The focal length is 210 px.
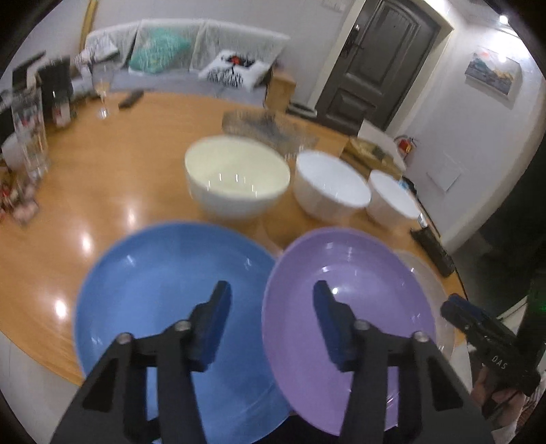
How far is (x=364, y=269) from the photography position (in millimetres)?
215

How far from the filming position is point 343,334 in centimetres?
7.2

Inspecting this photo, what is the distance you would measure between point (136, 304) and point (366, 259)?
0.238m

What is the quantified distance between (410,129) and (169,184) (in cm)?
241.7

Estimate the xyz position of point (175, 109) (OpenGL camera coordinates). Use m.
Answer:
(-0.246, 0.309, -0.425)

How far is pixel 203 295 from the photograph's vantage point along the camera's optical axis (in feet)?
0.588

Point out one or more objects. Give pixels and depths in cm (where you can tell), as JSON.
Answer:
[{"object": "cream bowl", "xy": [237, 174], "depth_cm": 27.4}, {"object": "blue plate", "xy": [164, 294], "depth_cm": 16.5}, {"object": "wine glass", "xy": [102, 92]}, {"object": "remote", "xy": [131, 99], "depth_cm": 39.8}, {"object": "purple plate", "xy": [362, 273], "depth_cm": 21.4}, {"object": "round wooden table", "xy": [137, 143], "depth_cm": 30.1}]

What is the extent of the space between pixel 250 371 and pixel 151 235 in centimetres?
15.2

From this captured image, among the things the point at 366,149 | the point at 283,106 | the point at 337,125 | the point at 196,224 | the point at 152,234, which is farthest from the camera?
the point at 337,125

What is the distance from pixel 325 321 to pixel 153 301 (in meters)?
0.148

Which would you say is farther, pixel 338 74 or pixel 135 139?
pixel 338 74

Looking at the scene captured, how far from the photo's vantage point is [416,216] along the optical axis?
0.298m

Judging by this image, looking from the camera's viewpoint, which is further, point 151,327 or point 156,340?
point 151,327

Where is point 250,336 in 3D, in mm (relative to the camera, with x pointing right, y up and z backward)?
(-19, -94, -168)

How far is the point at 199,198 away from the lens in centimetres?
19.9

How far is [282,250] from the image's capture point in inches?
9.79

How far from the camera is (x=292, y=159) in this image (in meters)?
0.405

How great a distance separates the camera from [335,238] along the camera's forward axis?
20.7 cm
